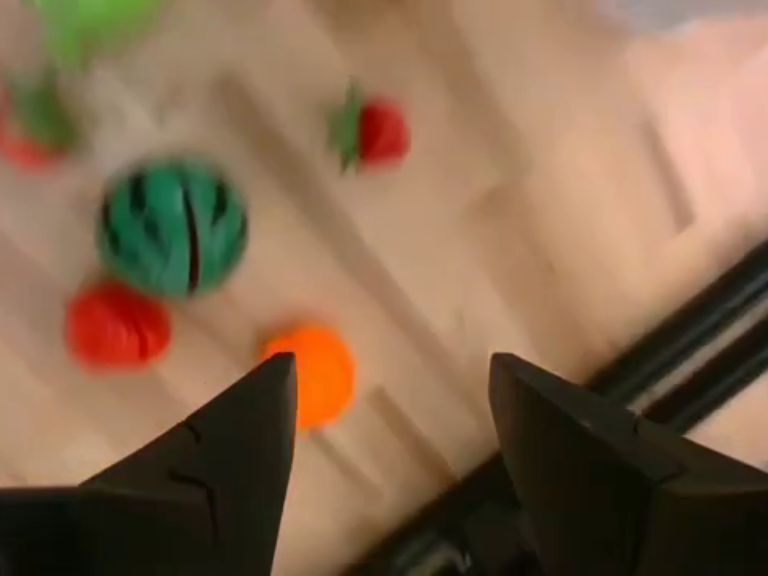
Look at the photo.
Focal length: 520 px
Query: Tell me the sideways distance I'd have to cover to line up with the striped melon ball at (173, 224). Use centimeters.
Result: 8.2 cm to the left
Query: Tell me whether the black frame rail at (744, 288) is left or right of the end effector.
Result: right
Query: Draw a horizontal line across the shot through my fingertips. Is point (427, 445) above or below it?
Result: below
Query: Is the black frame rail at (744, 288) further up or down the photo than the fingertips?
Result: up
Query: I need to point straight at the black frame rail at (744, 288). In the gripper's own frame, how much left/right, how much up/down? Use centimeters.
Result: 24.3 cm to the right / 6.7 cm down
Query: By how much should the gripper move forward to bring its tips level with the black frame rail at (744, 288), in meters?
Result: 0.220 m
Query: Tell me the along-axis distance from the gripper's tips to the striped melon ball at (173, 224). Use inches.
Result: 3.9 in
